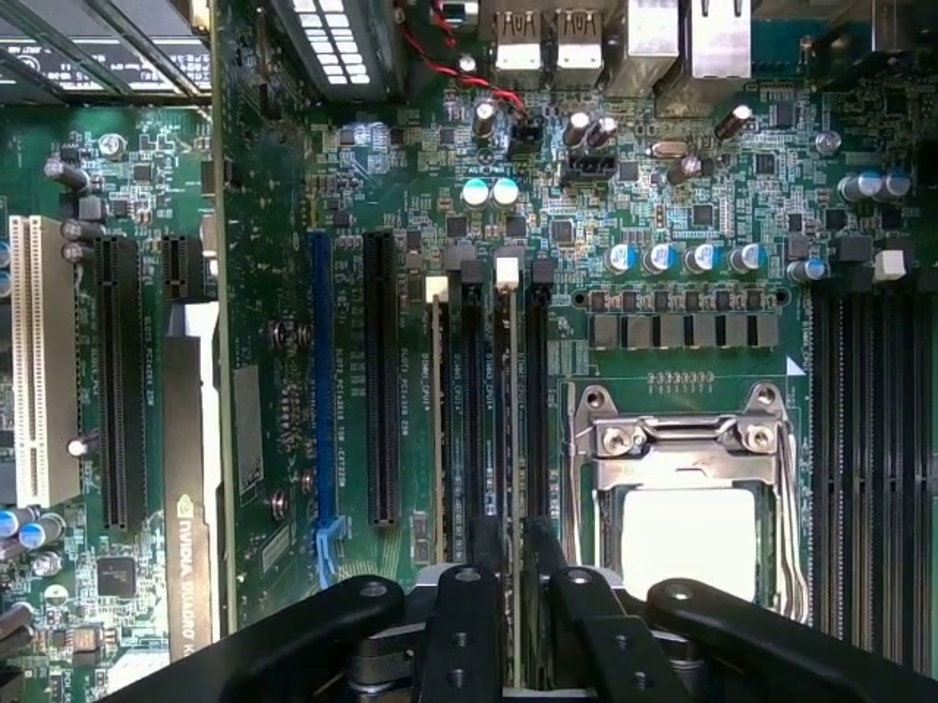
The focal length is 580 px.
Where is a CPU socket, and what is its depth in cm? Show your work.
Position in the image: (691, 491)
Opposite edges: (568, 505), (796, 501)
Size in the image = √((796 − 568)² + (505 − 501)²) = 228 px
Real size ≈ 7.3 cm
Depth = focal length × real size ÷ size in the image = 580 × 7.3 ÷ 228 = 18.6 cm
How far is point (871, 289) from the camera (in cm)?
17.1
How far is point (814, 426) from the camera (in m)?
0.19
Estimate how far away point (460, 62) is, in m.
0.17
